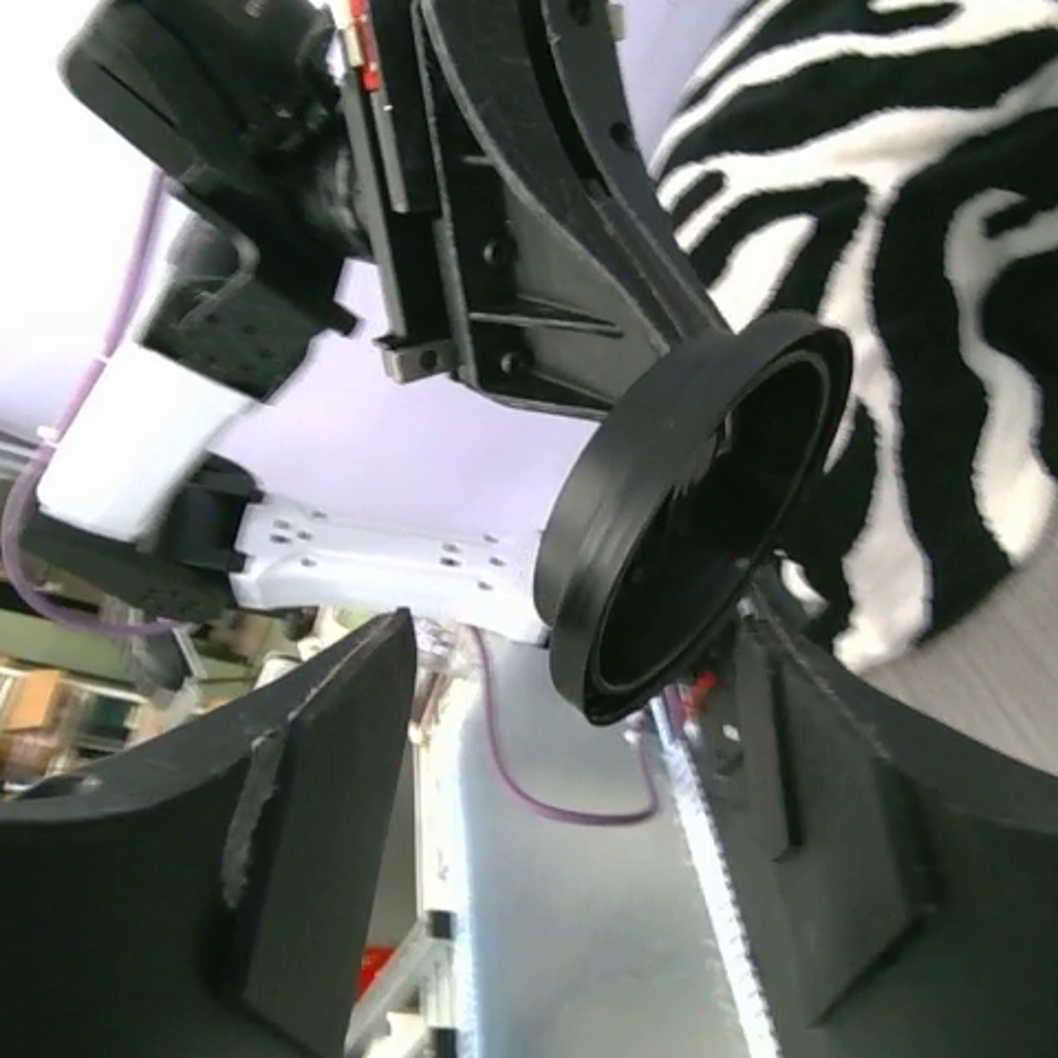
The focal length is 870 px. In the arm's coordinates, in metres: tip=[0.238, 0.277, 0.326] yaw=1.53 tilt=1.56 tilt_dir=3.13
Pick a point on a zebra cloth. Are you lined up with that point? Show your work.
Zebra cloth: at (907, 170)
Spot straight below the gripper: (577, 632)
Gap right in the picture: about 0.009 m
Gap up in the picture: about 0.308 m
Picture right, in the arm's axes = (cos(yaw), sin(yaw)) = (cos(1.53), sin(1.53)) = (0.041, 0.999)
Picture up, in the arm's axes = (-sin(yaw), cos(yaw)) = (-0.999, 0.041)
Move = gap right * picture right + gap up * picture up = 0.009 * (0.041, 0.999) + 0.308 * (-0.999, 0.041) = (-0.307, 0.022) m
New position = tip + move = (0.238, 0.277) + (-0.307, 0.022) = (-0.069, 0.299) m
Length of the move = sqrt((-0.307)^2 + 0.022^2) = 0.308 m
Lined up (within 0.02 m)? 0.308 >= 0.02, so no
